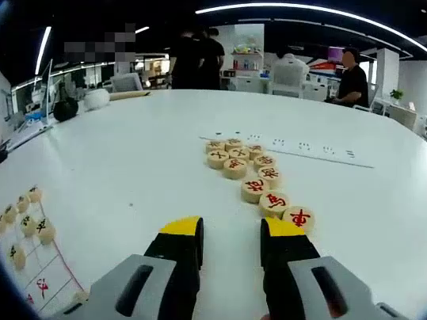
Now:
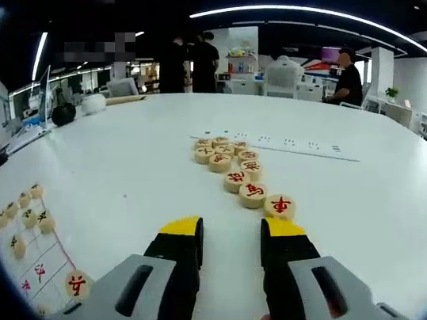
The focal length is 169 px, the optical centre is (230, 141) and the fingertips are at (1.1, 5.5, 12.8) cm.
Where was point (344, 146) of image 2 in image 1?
[357, 150]
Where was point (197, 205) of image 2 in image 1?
[205, 209]
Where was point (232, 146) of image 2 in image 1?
[247, 149]
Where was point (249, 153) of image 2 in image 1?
[266, 158]
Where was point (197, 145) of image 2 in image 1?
[209, 147]
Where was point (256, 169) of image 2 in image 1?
[275, 177]
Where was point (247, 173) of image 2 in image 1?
[266, 181]
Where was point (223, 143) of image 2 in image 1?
[237, 146]
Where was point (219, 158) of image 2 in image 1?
[235, 163]
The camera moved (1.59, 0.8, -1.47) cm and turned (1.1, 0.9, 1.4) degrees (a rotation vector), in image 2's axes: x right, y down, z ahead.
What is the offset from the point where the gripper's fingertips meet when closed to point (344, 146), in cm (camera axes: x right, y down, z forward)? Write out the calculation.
In image 1: (357, 150)
Lens distortion: too large to triangulate
Estimated depth ≈ 25.8 cm
Right of the camera ≈ 20.8 cm
Down from the camera ≈ 0.8 cm
Offset = (right, down, depth) − fingertips = (20.8, 0.8, 25.8) − (1.1, 5.5, 12.8) = (19.7, -4.7, 13.0) cm
Between the fingers? no
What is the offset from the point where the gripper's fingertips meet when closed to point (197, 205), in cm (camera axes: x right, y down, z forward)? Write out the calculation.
In image 1: (205, 209)
Lens distortion: small
Without the rotation = (205, 209) rotated by (-1.1, -0.9, -1.4) degrees = (204, 214)
Parallax in y = 214 − 205 = 9 px, too small to triangulate
Estimated depth ≈ 14.2 cm
Right of the camera ≈ -3.0 cm
Down from the camera ≈ 5.8 cm
Offset = (right, down, depth) − fingertips = (-3.0, 5.8, 14.2) − (1.1, 5.5, 12.8) = (-4.1, 0.3, 1.4) cm
Between the fingers? maybe
